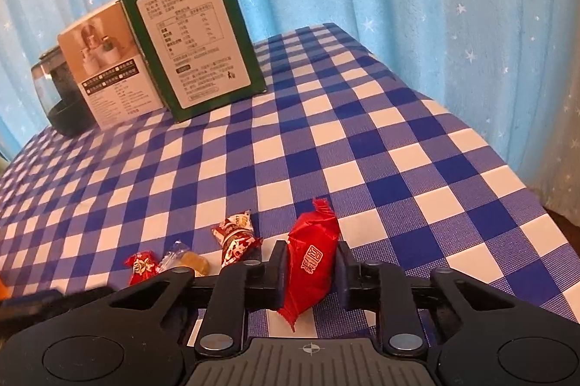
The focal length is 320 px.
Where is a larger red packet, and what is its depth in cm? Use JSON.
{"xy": [312, 238], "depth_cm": 13.5}
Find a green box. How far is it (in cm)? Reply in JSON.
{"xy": [185, 17], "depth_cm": 31.6}
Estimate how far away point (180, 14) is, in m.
0.311
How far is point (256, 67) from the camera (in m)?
0.374
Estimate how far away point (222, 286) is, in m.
0.081
